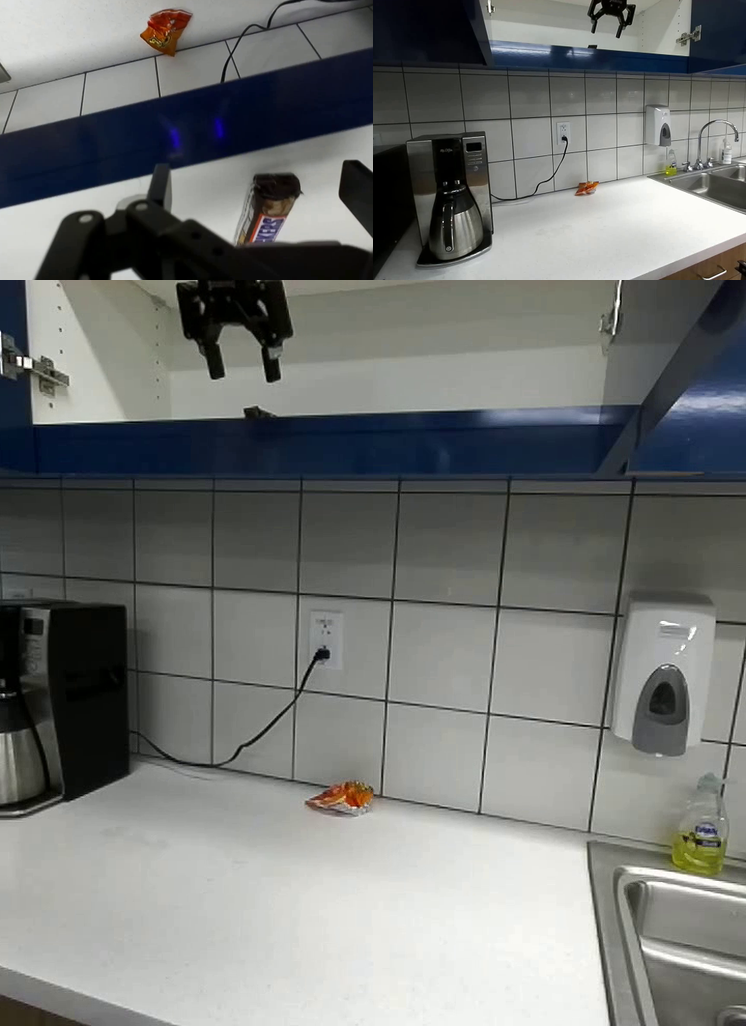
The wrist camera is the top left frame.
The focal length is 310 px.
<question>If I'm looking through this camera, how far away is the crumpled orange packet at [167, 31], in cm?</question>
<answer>80.0 cm</answer>
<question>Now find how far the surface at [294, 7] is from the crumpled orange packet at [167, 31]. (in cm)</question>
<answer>34.6 cm</answer>
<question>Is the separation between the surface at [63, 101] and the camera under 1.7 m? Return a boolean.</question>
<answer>True</answer>
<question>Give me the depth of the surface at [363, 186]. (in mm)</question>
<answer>134 mm</answer>
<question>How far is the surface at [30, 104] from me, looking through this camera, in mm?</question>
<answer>854 mm</answer>
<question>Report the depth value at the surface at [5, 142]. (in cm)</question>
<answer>25.3 cm</answer>
